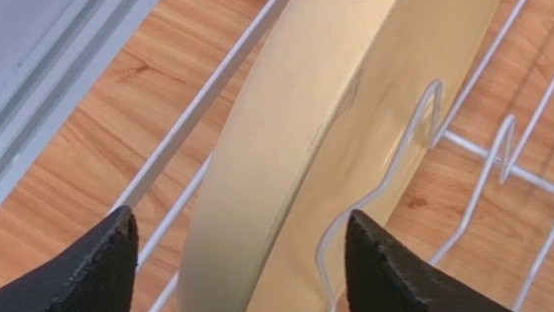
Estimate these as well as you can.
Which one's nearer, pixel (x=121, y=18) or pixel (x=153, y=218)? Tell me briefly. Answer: Of pixel (x=121, y=18) and pixel (x=153, y=218), the shallower in depth is pixel (x=153, y=218).
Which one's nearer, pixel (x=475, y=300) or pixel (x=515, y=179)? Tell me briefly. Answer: Of pixel (x=475, y=300) and pixel (x=515, y=179), the shallower in depth is pixel (x=475, y=300).
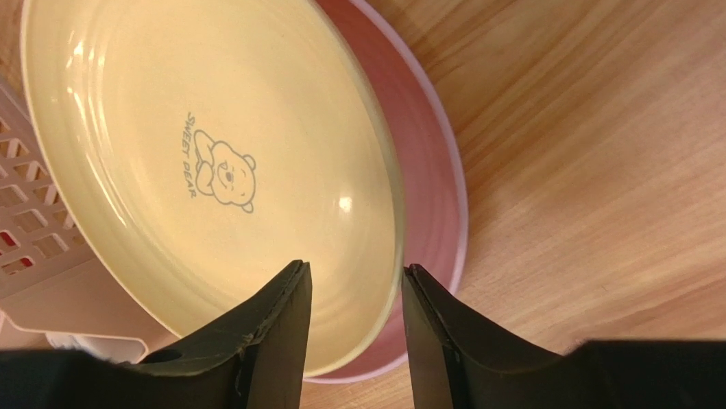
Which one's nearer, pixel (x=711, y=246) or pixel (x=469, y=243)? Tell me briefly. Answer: Of pixel (x=711, y=246) and pixel (x=469, y=243), the shallower in depth is pixel (x=711, y=246).
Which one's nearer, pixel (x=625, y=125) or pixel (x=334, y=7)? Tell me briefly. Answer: Of pixel (x=625, y=125) and pixel (x=334, y=7), the shallower in depth is pixel (x=625, y=125).
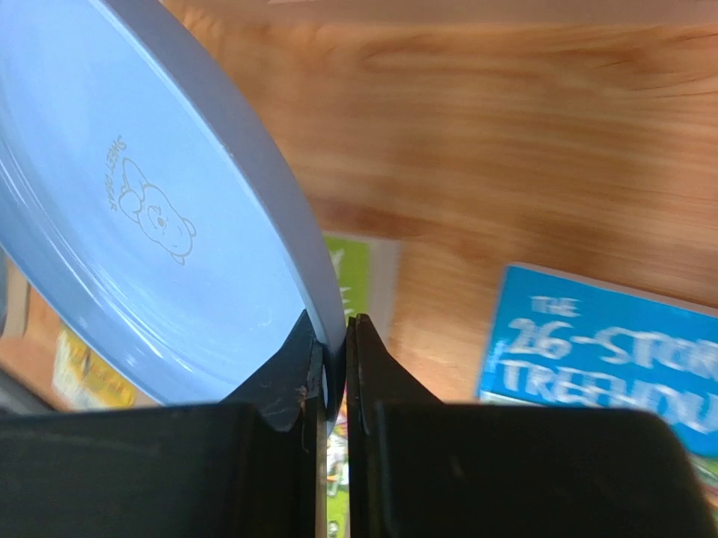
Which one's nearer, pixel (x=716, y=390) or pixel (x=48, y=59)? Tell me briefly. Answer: Of pixel (x=716, y=390) and pixel (x=48, y=59), the shallower in depth is pixel (x=48, y=59).
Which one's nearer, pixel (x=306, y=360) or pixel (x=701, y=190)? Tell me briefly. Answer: Of pixel (x=306, y=360) and pixel (x=701, y=190), the shallower in depth is pixel (x=306, y=360).
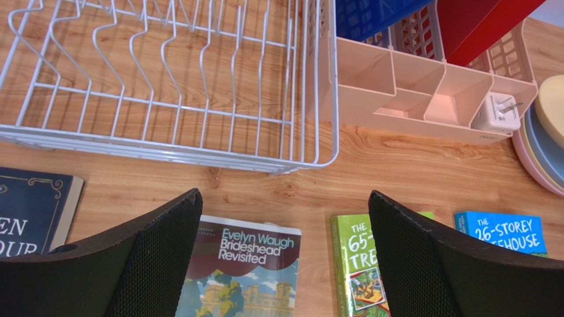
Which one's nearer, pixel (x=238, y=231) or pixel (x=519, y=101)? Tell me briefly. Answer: Of pixel (x=238, y=231) and pixel (x=519, y=101), the shallower in depth is pixel (x=238, y=231).
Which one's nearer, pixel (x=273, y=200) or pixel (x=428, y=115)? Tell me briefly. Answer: Of pixel (x=273, y=200) and pixel (x=428, y=115), the shallower in depth is pixel (x=273, y=200).
